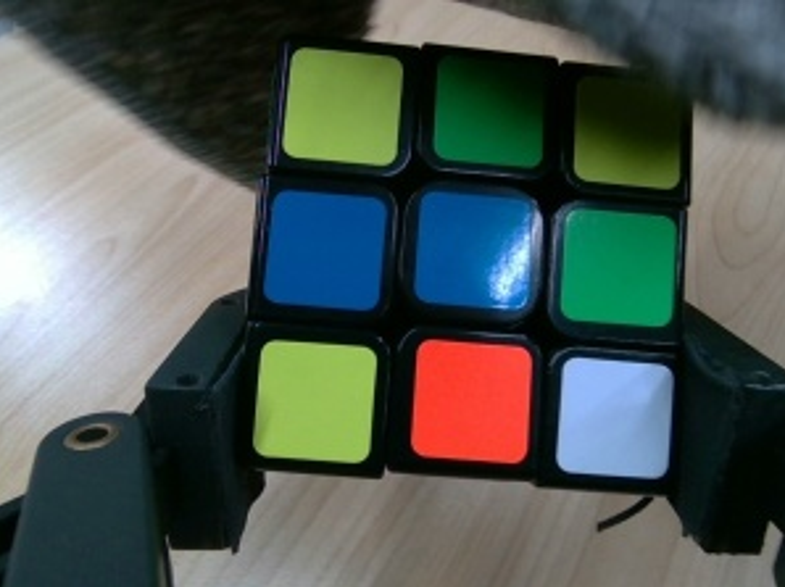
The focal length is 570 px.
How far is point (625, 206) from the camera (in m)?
0.083
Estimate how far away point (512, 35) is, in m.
0.342
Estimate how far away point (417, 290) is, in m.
0.084
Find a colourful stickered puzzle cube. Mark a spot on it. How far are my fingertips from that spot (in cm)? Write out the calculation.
Where the fingertips would meet: at (436, 348), depth ≈ 11.2 cm
Colourful stickered puzzle cube: at (478, 269), depth ≈ 8.4 cm
Ahead = object depth − fingertip depth = 8.4 − 11.2 = -2.8 cm
Right of the fingertips ≈ 0.4 cm
Down from the fingertips ≈ -1.3 cm
Total distance = √(ahead² + right² + down²) = √((-2.8)² + 0.4² + (-1.3)²) = 3.1 cm
